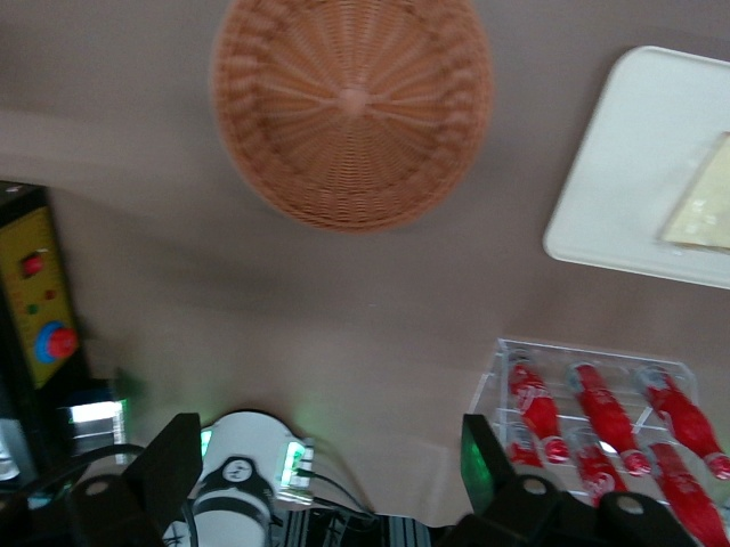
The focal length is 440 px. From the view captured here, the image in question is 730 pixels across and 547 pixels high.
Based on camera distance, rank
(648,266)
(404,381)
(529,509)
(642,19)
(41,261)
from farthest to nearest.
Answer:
(404,381)
(648,266)
(41,261)
(642,19)
(529,509)

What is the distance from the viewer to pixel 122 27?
48.1 centimetres

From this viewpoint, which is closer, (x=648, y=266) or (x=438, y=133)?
(x=438, y=133)

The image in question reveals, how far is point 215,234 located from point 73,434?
0.39 m

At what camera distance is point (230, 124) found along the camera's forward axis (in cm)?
49.0

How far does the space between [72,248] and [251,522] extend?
0.46 m

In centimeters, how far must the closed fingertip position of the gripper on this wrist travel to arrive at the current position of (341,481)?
76.6

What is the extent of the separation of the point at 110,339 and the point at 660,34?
2.726ft

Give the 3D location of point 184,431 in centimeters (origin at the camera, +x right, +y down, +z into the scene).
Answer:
(-5.6, 4.6, 13.4)

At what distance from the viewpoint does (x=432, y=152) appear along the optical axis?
53.1cm

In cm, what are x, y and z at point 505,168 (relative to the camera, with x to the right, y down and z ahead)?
(17.2, -14.0, 55.3)

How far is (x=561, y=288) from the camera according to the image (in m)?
0.64

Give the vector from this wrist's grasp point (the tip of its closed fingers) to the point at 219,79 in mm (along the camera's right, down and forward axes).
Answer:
(-143, -262, 297)

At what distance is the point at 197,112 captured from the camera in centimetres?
52.3

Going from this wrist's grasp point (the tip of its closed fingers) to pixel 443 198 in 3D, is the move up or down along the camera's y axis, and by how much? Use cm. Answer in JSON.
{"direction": "up", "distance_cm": 14.7}

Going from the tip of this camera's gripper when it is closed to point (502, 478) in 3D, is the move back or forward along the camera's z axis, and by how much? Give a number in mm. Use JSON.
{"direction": "back", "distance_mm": 51}

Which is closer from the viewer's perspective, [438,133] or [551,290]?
[438,133]

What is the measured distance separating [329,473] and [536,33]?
2.546 ft

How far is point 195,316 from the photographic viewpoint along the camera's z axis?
663 millimetres

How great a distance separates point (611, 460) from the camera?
66.1cm

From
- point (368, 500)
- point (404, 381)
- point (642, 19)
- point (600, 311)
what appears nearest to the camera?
point (642, 19)

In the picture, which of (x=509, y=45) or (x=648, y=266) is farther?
(x=648, y=266)

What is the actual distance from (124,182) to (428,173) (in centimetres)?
38.6

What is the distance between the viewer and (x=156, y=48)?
1.609ft

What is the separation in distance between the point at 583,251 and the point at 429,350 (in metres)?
0.26

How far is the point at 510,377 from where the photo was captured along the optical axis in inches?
25.94

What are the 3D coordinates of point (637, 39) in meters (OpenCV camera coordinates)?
(0.295, -0.264, 0.482)
